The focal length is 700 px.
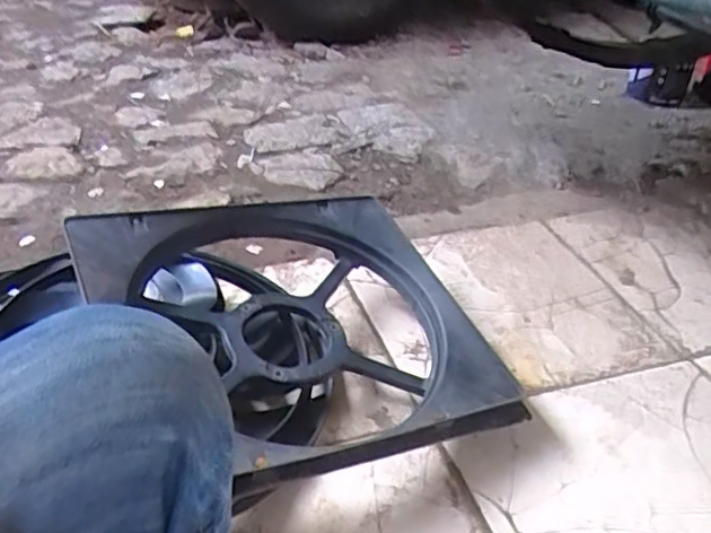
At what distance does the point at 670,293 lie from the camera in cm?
111.7

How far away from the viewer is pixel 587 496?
0.795 m

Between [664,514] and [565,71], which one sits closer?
[664,514]

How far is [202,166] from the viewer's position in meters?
1.423

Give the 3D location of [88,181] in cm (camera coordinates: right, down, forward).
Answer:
(-51.9, -16.6, 135.7)

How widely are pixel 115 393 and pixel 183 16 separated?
2124mm

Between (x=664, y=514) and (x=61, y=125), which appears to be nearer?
(x=664, y=514)

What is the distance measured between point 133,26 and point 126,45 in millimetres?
153

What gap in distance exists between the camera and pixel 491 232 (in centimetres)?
126.9

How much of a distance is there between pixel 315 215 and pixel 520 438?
1.419 feet

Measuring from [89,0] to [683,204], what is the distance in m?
1.967

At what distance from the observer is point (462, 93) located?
5.866ft

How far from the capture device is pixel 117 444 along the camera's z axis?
0.269 meters

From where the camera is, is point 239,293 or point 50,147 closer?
point 239,293

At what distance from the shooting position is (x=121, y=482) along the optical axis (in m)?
0.271

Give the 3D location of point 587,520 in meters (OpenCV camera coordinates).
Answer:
(0.254, 0.277, 0.767)

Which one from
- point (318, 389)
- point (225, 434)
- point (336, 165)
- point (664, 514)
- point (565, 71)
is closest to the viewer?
point (225, 434)

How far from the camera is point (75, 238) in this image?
2.809 ft

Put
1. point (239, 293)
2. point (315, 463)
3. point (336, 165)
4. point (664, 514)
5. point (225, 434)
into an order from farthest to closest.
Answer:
point (336, 165) → point (239, 293) → point (664, 514) → point (315, 463) → point (225, 434)

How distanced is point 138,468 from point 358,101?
149.7 cm

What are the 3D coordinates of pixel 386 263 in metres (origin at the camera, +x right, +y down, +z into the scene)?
(0.045, -0.004, 1.011)

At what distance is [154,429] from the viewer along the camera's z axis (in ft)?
0.908

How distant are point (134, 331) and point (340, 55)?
168.8 centimetres
